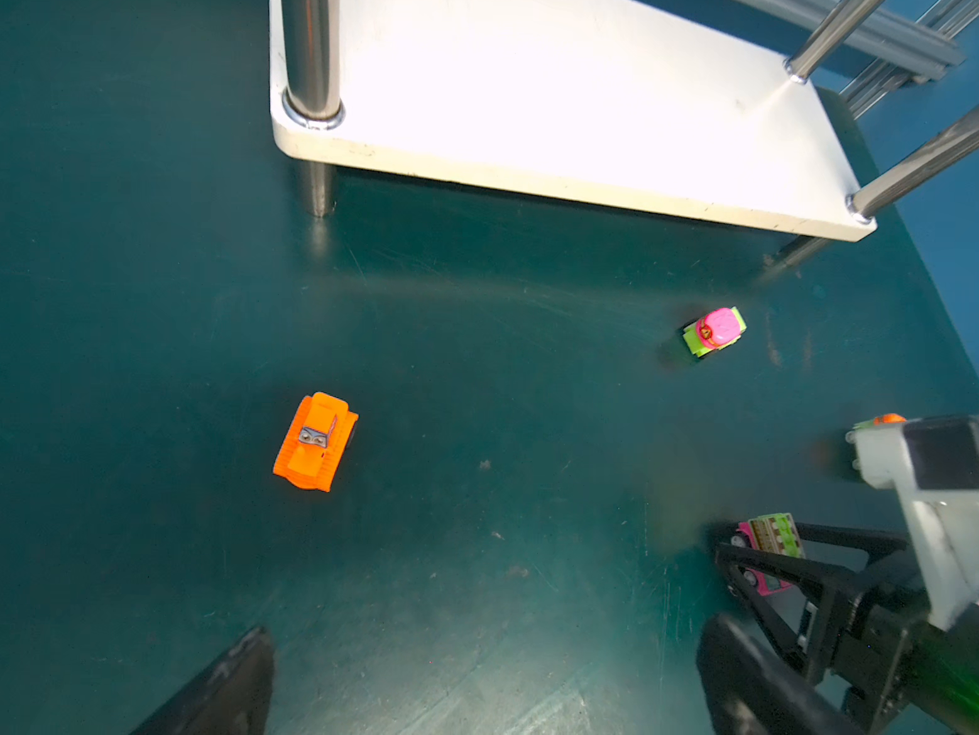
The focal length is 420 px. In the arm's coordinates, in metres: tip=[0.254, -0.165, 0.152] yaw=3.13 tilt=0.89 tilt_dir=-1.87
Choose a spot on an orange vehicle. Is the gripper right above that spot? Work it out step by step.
Orange vehicle: pixel (317, 442)
Where the gripper would land: (386, 604)
Error right in the picture: about -0.043 m
Error up in the picture: about 0.069 m
Picture right, in the arm's axes = (cos(yaw), sin(yaw)) = (cos(3.13), sin(3.13)) = (-1.000, 0.012)
Picture up, in the arm's axes = (-sin(yaw), cos(yaw)) = (-0.012, -1.000)
Move = error right * picture right + error up * picture up = -0.043 * (-1.000, 0.012) + 0.069 * (-0.012, -1.000) = (0.042, -0.070) m
Goal = tip + move = (0.254, -0.165) + (0.042, -0.070) = (0.296, -0.235) m
Length of the move = sqrt(0.042^2 + (-0.070)^2) = 0.082 m
Lined up (within 0.02 m)? 0.082 >= 0.02, so no
